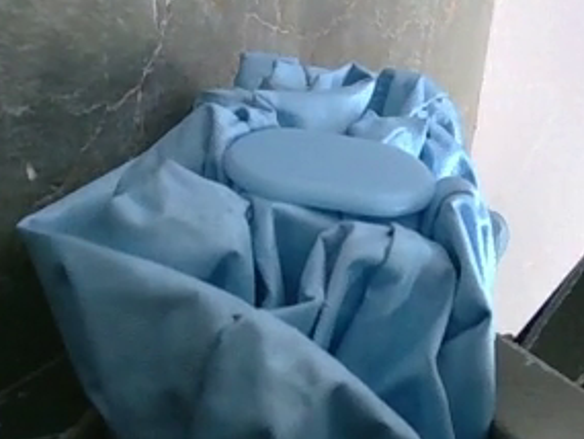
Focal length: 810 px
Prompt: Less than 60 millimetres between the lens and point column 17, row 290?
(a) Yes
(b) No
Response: b

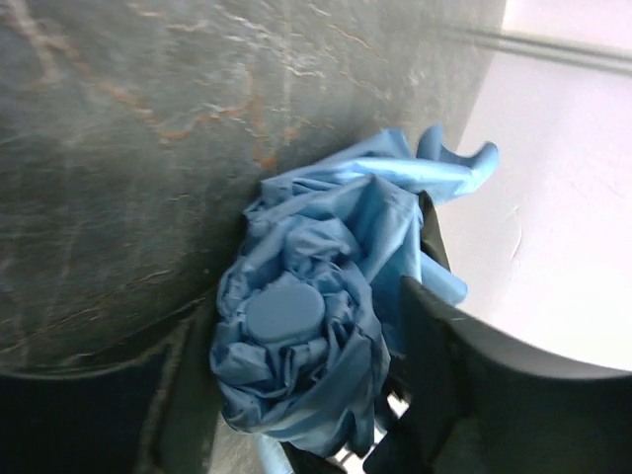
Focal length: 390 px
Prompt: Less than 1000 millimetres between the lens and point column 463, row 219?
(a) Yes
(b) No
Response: a

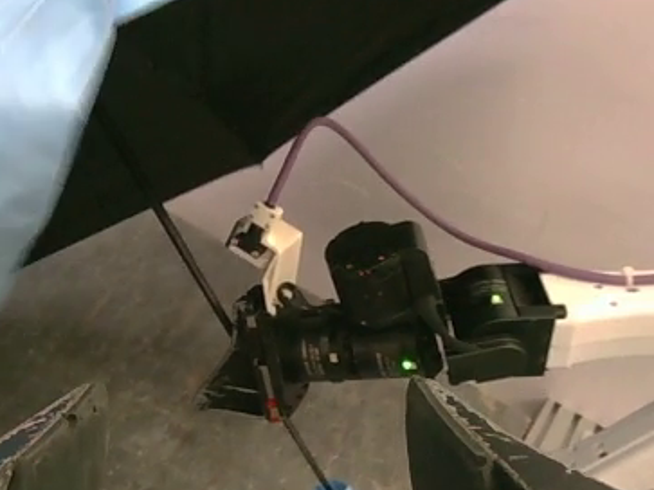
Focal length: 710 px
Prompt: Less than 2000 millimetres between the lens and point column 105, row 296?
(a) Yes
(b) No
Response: a

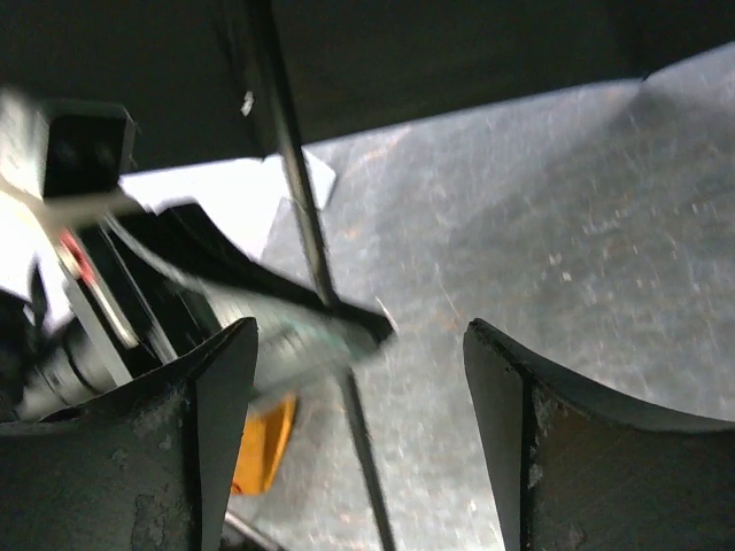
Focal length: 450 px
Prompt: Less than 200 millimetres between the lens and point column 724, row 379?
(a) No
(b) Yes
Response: a

